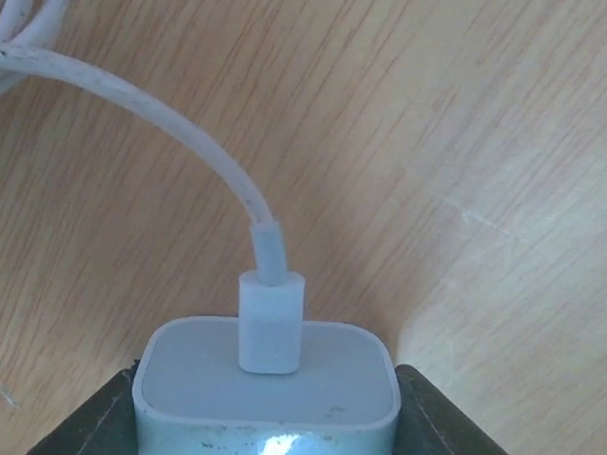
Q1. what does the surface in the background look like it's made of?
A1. It looks like light wood or a wood-grain laminate.

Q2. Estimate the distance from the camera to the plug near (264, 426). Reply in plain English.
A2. I'd say 7.3 cm.

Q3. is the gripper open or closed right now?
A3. It looks closed on something, with a dark finger on each side of a white block.

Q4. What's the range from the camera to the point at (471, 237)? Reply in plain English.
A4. Roughly 9.2 cm from the viewpoint.

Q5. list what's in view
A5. white cable, white charger-like block, wood-look surface, dark gripper parts

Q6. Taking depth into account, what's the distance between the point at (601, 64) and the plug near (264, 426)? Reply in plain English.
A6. About 7.6 cm apart.

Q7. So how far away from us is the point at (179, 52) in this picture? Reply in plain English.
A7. Looks like 7.9 cm.

